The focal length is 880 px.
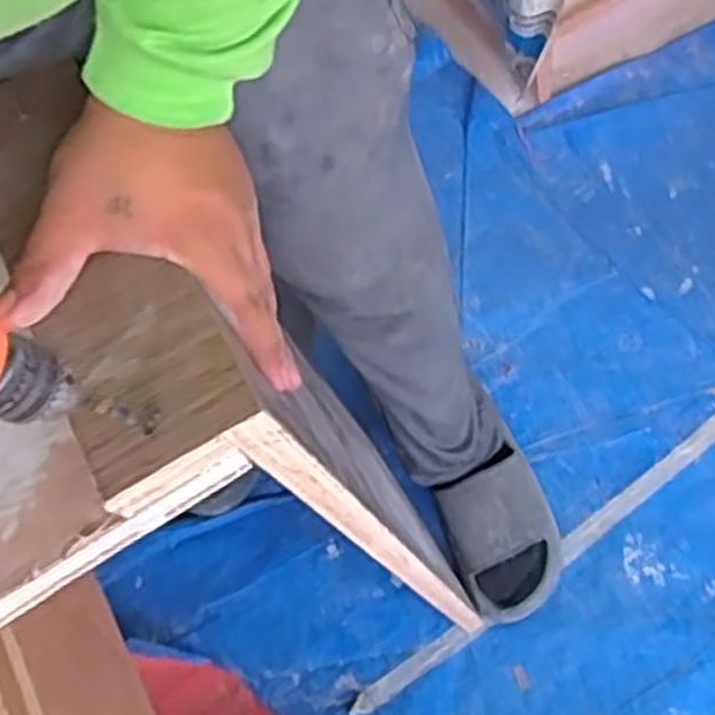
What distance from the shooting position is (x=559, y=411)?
106.2cm

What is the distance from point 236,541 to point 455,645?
0.29 meters

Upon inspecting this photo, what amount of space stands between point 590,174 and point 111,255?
900mm

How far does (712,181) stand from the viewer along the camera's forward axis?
1155mm

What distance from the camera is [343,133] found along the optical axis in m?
0.52

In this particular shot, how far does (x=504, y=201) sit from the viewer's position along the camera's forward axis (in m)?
1.22

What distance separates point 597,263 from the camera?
1.14m

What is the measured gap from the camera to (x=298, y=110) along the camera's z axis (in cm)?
50.1

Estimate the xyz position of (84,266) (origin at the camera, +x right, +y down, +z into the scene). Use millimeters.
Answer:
(-123, -44, 444)

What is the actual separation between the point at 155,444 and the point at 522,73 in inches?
36.62

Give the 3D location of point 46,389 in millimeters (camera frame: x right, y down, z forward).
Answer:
(-105, 10, 338)

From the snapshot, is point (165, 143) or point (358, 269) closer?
point (165, 143)

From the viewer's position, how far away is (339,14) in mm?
470

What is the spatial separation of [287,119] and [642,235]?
0.77 meters

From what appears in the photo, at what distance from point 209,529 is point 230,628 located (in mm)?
120

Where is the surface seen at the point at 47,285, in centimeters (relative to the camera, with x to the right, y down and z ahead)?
(-13.6, -3.4, 43.4)

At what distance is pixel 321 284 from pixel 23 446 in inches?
10.29

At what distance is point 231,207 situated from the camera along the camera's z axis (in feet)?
1.43

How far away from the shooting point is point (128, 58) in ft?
1.34
